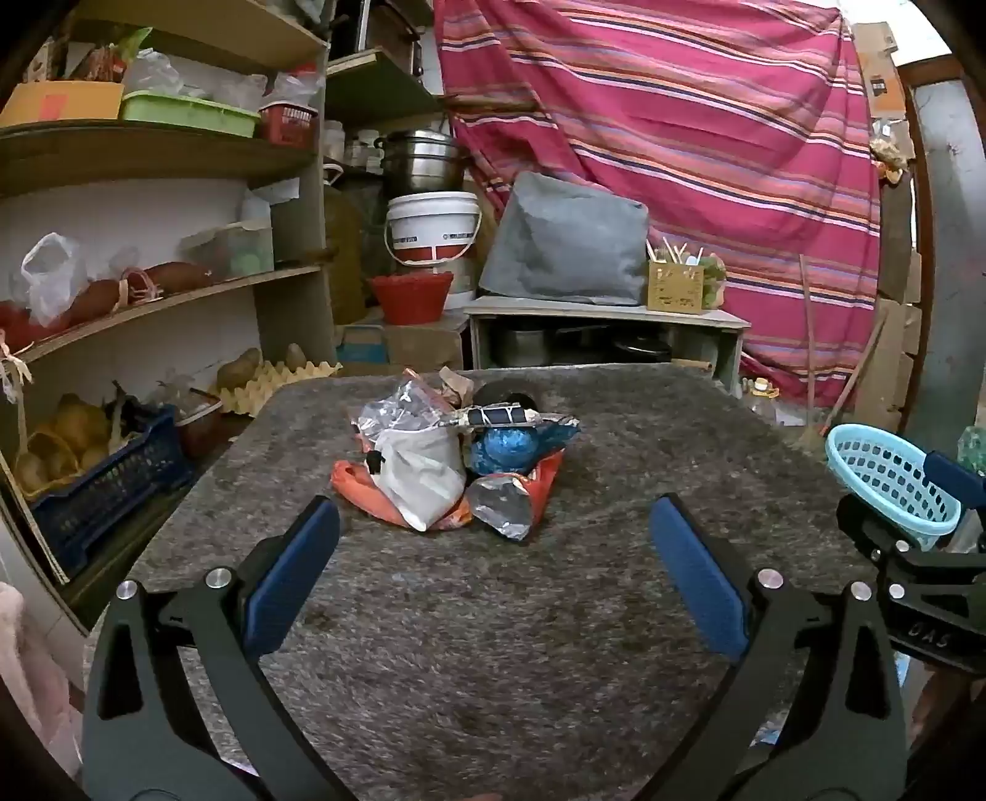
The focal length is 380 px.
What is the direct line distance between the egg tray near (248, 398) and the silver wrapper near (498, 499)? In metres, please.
Looks like 0.716 m.
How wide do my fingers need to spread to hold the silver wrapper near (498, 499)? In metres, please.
It measures about 0.053 m.
